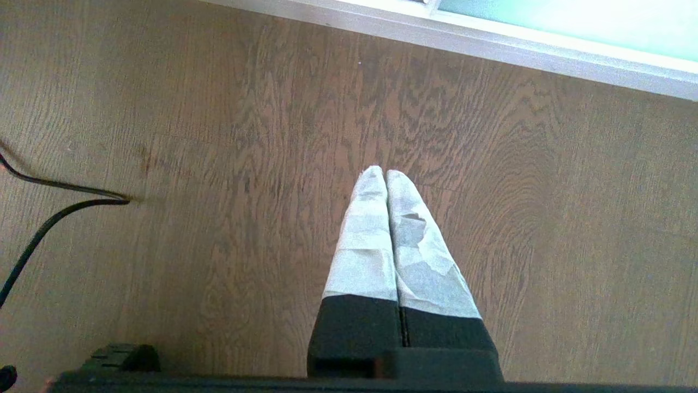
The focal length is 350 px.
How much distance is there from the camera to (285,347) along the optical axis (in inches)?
22.05

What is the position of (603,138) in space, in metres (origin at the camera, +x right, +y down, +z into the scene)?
(0.399, -0.095, 0.551)

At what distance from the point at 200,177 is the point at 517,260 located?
519mm

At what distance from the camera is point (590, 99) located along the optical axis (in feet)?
1.79

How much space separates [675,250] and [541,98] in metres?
0.33

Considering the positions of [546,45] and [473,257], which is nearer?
[546,45]

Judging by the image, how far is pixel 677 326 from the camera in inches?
22.63

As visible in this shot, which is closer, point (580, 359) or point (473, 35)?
point (473, 35)

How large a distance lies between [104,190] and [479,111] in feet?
1.96

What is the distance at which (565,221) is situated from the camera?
0.56m

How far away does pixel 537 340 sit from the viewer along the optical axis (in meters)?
0.57

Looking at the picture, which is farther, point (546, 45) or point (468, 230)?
point (468, 230)

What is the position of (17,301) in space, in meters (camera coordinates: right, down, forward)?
(-0.531, 0.162, 0.553)

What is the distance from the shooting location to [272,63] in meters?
0.54

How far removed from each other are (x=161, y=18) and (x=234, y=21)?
11.3 centimetres

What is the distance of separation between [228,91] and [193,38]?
97 millimetres

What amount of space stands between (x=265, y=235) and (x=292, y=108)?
20.2cm

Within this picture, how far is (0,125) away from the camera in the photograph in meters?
0.54

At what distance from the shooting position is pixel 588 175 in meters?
0.55

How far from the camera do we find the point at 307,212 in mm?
551

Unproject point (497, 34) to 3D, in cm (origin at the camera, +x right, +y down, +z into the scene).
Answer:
(19.6, -22.2, 47.2)
